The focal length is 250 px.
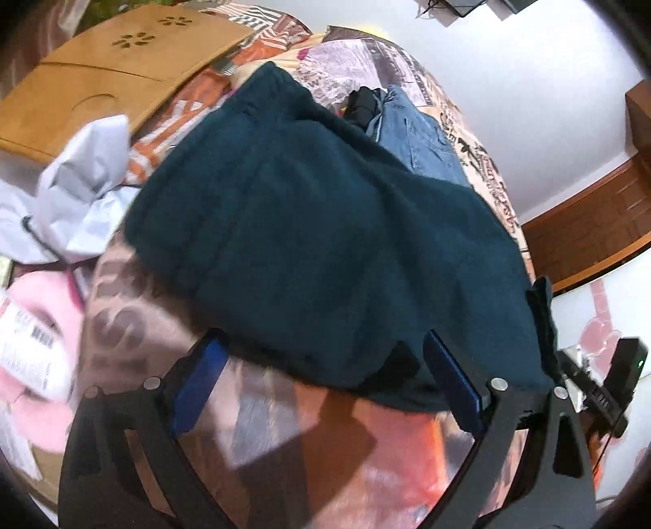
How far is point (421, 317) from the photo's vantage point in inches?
5.27

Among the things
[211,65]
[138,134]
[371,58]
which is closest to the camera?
[138,134]

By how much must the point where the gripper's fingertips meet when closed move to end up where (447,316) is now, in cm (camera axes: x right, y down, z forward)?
(7.9, 0.0, 1.4)

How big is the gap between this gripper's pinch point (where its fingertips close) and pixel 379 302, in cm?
3.1

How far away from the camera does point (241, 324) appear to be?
95 mm

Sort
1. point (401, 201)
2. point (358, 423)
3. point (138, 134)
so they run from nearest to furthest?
point (358, 423), point (401, 201), point (138, 134)

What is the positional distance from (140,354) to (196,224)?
0.06m

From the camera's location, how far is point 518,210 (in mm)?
1811

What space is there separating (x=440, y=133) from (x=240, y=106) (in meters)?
0.40

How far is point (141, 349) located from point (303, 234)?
0.09 meters

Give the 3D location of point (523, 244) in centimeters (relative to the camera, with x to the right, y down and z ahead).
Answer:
(51.8, -4.5, 50.3)

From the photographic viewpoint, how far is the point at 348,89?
1.119ft

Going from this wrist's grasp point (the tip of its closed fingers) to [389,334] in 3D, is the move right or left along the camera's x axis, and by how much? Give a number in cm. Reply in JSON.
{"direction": "right", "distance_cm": 3.2}

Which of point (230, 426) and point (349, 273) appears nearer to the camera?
point (230, 426)

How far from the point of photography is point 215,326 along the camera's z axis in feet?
0.32

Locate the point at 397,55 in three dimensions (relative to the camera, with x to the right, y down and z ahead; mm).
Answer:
(173, -500, 428)

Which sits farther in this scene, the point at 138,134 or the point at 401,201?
the point at 138,134

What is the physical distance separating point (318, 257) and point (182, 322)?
69mm

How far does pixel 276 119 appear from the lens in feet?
0.43

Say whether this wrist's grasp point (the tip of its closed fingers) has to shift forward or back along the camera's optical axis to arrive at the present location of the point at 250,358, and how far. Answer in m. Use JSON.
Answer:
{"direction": "back", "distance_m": 0.029}

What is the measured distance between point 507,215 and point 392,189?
548mm

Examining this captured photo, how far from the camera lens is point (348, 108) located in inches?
12.96

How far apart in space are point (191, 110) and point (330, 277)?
0.30 meters

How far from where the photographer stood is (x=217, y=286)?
0.299 feet

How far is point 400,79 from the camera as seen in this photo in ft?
1.39

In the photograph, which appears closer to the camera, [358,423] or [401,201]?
[358,423]

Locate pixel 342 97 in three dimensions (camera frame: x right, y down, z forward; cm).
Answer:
(2.7, -26.1, 33.2)
